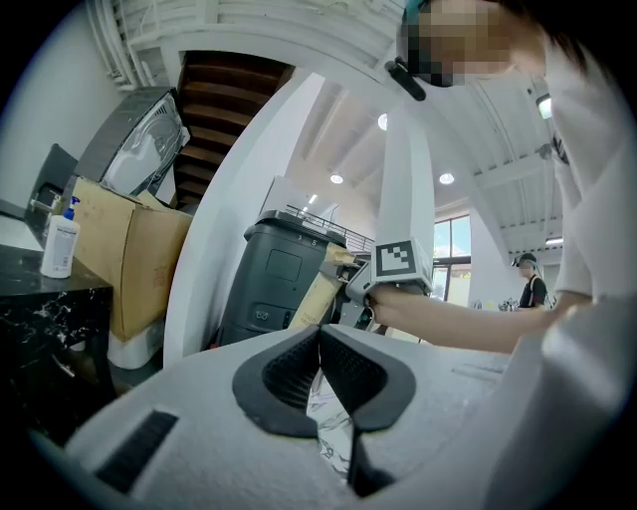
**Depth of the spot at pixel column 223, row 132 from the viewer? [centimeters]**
about 136.3 centimeters

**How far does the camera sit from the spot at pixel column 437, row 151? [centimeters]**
about 361.0 centimeters

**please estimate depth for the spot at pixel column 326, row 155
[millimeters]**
about 5293 millimeters

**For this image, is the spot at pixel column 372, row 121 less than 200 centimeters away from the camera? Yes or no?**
no

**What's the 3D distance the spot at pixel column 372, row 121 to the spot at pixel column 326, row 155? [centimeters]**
about 211.1 centimeters

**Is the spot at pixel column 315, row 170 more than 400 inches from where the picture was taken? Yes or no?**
no

